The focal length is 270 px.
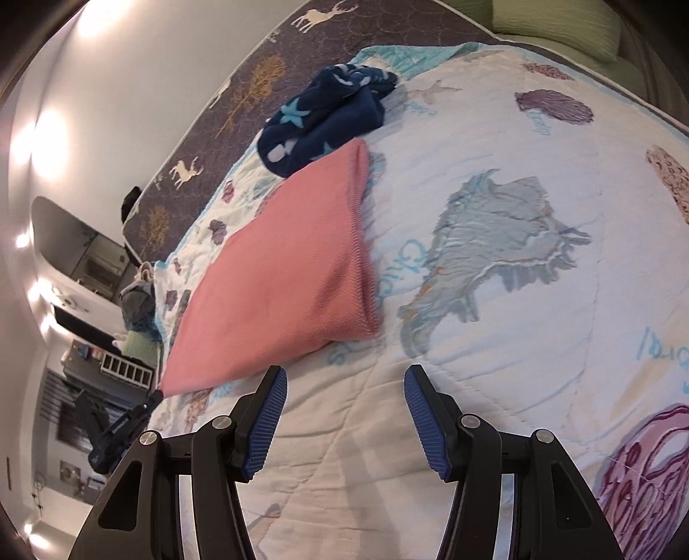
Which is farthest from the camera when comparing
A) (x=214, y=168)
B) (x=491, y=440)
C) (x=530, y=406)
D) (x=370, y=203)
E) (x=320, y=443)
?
(x=214, y=168)

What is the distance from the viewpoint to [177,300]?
3.436 feet

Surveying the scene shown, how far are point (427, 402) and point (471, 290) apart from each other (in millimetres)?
65

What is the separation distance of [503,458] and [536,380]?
4.4 cm

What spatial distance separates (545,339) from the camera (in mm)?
92

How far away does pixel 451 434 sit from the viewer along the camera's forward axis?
0.069 m

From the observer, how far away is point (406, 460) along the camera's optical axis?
0.103m

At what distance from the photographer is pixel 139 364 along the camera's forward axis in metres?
3.101

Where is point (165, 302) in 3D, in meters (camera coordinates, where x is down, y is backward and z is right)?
(-0.001, -1.097, -0.896)

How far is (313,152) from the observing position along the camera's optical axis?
1.089 feet

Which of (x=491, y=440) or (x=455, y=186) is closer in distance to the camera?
(x=491, y=440)

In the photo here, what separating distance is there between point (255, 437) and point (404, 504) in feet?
0.245

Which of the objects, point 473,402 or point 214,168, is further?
point 214,168

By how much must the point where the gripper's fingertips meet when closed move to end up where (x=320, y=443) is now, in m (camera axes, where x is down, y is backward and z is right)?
(0.042, -0.003, -0.015)

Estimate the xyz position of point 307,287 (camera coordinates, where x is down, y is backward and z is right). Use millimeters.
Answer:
(-11, -182, -27)

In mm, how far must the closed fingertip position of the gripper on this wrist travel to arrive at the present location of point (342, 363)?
21

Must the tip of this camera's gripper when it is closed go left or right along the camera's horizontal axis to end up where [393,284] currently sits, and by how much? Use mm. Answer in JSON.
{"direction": "right", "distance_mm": 26}

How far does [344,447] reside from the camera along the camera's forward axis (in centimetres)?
12.3

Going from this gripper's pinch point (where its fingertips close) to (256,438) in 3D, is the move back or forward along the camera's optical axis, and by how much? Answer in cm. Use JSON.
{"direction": "back", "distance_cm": 5.5}

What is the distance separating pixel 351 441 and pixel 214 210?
38.40 inches

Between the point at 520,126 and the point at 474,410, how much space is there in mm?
258

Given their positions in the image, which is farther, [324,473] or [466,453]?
[324,473]

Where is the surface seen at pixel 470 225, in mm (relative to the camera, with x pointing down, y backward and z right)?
(-46, -142, 74)

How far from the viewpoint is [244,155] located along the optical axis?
77.0cm

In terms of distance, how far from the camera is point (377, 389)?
0.128m

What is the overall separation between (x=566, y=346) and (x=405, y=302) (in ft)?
0.289

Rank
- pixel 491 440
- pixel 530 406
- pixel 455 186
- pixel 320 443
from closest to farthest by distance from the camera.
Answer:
pixel 491 440, pixel 530 406, pixel 320 443, pixel 455 186
